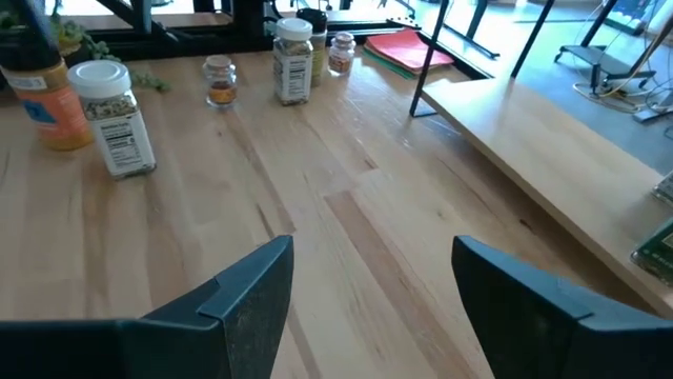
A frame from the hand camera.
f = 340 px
What left-right and up-down translation of the end effector aligns it with the white-topped spice jar located at (99, 78), leaving depth alone?
21.7 cm left, 4.5 cm up.
How far is the fingertip position from the long narrow shelf board located at (590, 183)?
39.2 cm.
The white-topped spice jar located at (99, 78): how far in front of the fingers, along the direction the hand points?
20.5 cm.
